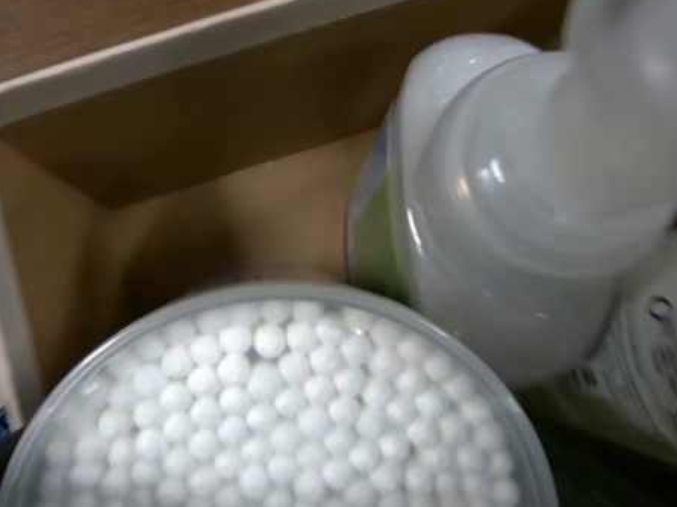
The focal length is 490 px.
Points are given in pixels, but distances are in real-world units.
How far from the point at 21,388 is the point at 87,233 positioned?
0.08 m

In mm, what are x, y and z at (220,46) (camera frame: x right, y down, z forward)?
(-30, -52, 120)

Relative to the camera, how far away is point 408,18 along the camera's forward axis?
0.456 ft

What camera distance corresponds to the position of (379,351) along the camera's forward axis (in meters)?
0.07

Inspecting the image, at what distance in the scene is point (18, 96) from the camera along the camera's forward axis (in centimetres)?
10.9

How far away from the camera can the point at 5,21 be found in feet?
0.70

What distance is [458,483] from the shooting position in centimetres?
7.3

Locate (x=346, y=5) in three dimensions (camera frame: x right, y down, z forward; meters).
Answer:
(0.002, -0.062, 0.124)

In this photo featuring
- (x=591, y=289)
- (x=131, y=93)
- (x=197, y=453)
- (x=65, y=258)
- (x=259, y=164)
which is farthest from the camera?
(x=259, y=164)

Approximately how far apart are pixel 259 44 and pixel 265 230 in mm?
94

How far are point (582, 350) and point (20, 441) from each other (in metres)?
0.11

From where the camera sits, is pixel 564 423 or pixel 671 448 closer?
pixel 671 448

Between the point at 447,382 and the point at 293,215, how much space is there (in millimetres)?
145

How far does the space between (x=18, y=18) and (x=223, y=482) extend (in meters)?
0.24

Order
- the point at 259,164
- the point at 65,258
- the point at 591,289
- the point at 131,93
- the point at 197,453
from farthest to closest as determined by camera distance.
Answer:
the point at 259,164
the point at 65,258
the point at 131,93
the point at 591,289
the point at 197,453

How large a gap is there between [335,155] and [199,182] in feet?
0.20

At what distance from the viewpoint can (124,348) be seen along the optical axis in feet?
0.21

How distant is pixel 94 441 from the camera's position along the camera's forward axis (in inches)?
2.57

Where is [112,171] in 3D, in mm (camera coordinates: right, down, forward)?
(-79, -28, 164)

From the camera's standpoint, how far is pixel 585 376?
0.12 metres

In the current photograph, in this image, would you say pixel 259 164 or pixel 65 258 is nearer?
pixel 65 258

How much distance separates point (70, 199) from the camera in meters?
0.16

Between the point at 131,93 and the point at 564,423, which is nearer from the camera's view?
the point at 131,93
